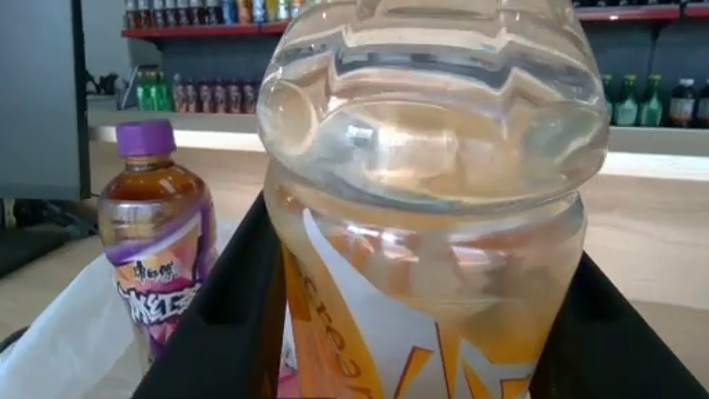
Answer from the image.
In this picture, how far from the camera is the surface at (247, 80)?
Roughly 1.950 metres.
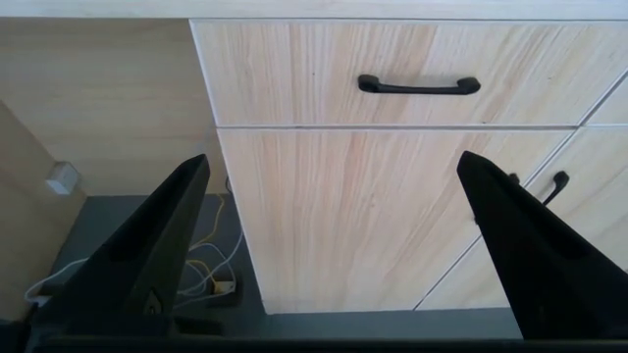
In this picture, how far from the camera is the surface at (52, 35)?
Roughly 0.824 metres.
